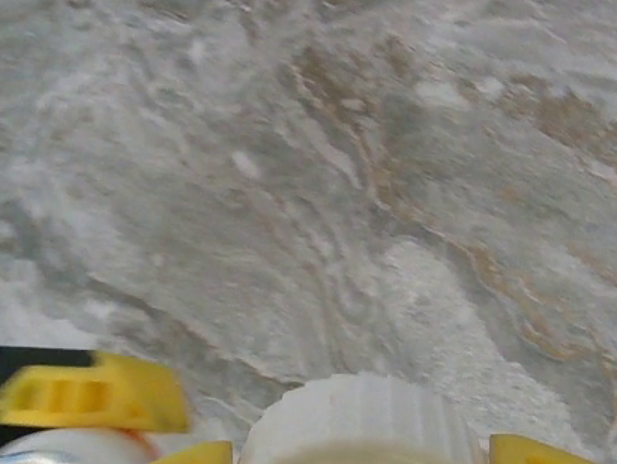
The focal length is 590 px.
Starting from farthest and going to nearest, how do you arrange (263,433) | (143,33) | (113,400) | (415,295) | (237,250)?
(143,33), (237,250), (415,295), (113,400), (263,433)

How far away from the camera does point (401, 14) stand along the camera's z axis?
38.3 centimetres

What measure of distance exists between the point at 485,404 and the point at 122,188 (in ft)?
1.160

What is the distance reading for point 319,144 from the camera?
0.409 metres

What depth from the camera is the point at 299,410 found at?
0.275 feet

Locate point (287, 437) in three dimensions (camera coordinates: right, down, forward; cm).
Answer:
(-0.3, 2.8, 7.9)

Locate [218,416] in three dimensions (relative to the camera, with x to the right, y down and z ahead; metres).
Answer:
(-0.066, 0.137, 0.438)

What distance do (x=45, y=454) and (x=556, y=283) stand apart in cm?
26.3

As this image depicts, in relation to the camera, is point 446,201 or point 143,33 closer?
point 446,201

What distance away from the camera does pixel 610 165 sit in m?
0.302

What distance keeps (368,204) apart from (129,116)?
0.253m

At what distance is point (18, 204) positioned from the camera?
0.606m

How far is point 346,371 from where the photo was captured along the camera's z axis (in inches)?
15.01

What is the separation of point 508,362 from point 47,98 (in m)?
0.502

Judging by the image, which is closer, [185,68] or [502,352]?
[502,352]

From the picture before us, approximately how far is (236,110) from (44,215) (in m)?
0.247

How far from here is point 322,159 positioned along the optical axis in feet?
1.334

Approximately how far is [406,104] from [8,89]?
462 millimetres

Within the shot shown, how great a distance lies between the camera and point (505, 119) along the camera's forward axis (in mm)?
337

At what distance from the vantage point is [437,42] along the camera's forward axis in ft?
1.200

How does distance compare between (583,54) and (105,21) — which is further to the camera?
(105,21)

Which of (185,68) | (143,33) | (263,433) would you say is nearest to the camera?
(263,433)

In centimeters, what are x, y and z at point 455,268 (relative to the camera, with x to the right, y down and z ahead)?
(8.8, 2.2, 34.6)
